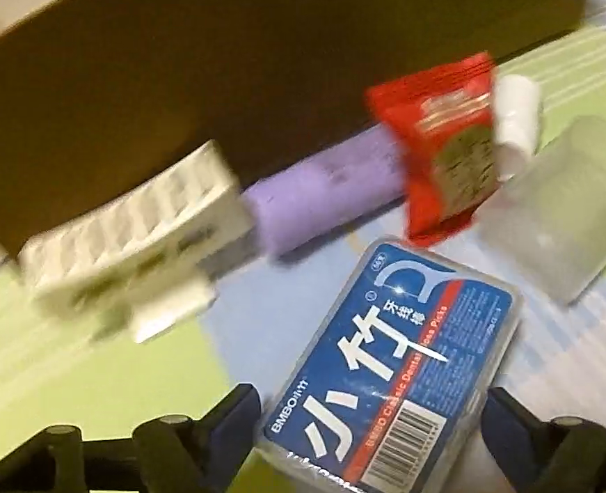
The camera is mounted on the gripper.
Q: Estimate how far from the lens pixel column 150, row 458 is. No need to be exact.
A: 86 millimetres
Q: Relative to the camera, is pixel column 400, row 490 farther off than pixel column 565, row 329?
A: No
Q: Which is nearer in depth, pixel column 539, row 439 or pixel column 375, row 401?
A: Pixel column 539, row 439
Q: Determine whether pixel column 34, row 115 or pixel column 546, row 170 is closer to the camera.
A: Pixel column 34, row 115
